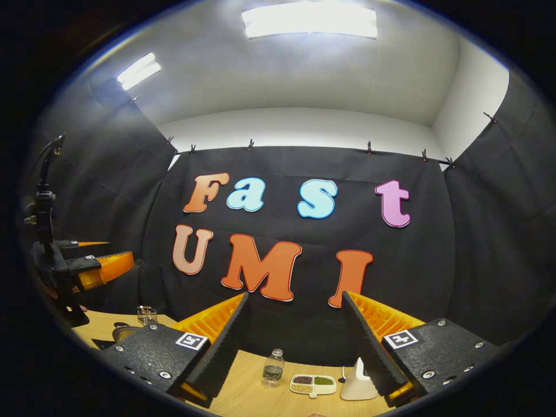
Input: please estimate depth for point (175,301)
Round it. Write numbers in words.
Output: seventy-eight centimetres
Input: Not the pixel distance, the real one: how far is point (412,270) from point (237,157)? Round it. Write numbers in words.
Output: one hundred eighteen centimetres
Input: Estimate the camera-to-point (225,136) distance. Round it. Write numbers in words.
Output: two hundred thirty-five centimetres
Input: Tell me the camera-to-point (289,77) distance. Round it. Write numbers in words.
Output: one hundred eighty-five centimetres
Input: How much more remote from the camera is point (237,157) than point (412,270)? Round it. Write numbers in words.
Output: forty-nine centimetres
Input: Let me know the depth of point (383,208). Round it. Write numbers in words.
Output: seventy-six centimetres
